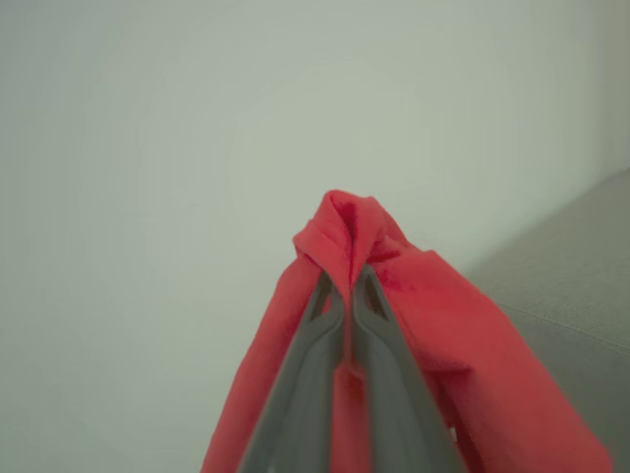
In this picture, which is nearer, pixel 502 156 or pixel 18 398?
pixel 18 398

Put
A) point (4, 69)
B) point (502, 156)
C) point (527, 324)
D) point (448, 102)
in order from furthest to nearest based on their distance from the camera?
1. point (502, 156)
2. point (448, 102)
3. point (527, 324)
4. point (4, 69)

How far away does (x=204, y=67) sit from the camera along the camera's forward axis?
0.402 meters

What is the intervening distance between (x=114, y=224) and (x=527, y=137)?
83.6cm

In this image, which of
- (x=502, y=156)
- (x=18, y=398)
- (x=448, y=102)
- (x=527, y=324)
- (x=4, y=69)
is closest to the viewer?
(x=4, y=69)

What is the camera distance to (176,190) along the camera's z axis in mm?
421

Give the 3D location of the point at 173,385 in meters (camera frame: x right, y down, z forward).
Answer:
(-0.196, 0.208, 0.471)

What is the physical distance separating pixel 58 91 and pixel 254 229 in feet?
0.865

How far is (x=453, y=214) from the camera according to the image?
0.654 m

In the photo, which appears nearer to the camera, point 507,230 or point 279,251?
point 279,251

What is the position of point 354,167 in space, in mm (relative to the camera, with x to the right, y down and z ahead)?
(67, -114, 526)

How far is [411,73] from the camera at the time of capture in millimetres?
534

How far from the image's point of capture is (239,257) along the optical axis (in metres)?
0.474

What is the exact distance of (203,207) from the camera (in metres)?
0.440

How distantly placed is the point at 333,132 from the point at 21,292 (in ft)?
1.417

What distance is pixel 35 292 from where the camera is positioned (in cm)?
37.9

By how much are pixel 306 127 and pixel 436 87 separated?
0.276 meters

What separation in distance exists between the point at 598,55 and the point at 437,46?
0.632 m

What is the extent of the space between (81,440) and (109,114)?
1.335ft

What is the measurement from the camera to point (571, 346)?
1.344ft

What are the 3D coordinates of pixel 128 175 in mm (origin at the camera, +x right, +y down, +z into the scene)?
(-217, -72, 395)

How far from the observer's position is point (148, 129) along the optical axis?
0.392 metres
